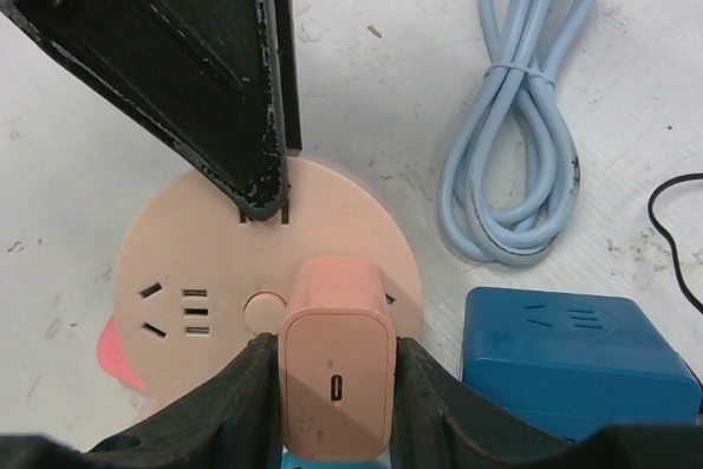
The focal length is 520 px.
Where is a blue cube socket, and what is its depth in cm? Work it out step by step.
Pixel: (570, 359)
Edges: (462, 358), (692, 376)
Size in the image = sqrt((692 - 462)^2 + (376 - 358)^2) = 231 px
Actual size: about 5.7 cm
Distance = focal length * actual size / size in the image = 520 * 5.7 / 231 = 12.8 cm
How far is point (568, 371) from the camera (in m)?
0.14
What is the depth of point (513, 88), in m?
0.24
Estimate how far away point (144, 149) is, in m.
0.30
